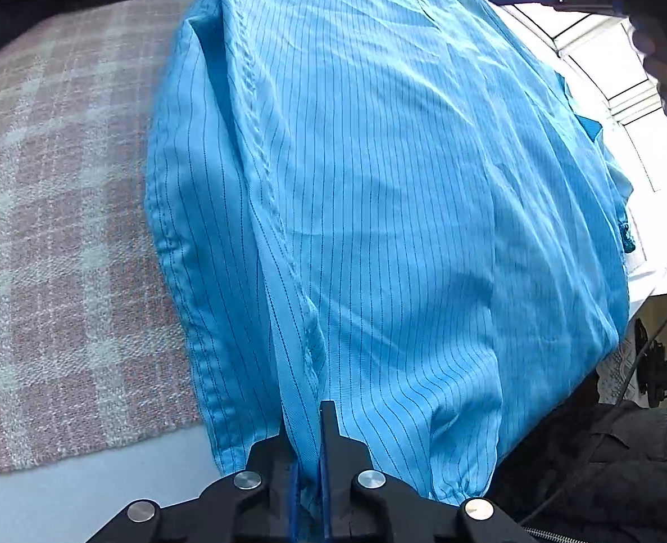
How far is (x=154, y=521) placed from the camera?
0.05 metres

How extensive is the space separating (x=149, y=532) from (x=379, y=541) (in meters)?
0.04

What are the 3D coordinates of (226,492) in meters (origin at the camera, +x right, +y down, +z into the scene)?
(-0.022, 0.045, 0.059)

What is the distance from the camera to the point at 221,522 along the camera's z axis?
0.05m

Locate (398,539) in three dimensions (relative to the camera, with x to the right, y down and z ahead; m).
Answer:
(0.012, 0.046, 0.047)

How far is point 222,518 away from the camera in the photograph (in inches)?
2.00

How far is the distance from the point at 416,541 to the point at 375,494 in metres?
0.01

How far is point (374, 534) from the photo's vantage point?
0.05 metres

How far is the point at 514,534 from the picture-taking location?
46 mm

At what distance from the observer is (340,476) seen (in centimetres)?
6.7

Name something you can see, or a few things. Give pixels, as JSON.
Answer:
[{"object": "light blue pinstriped garment", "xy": [400, 192]}, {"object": "dark quilted jacket", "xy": [653, 502]}]

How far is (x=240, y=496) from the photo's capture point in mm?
58

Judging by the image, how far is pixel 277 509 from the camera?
0.193 ft
